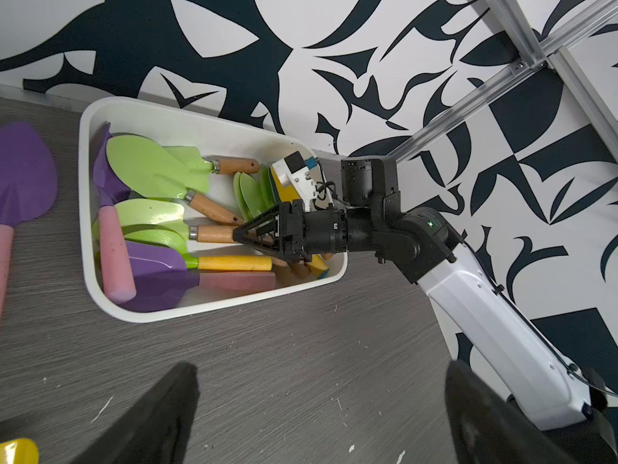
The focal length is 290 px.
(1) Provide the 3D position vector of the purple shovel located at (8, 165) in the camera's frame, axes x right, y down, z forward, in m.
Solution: (-0.319, -0.048, 0.303)
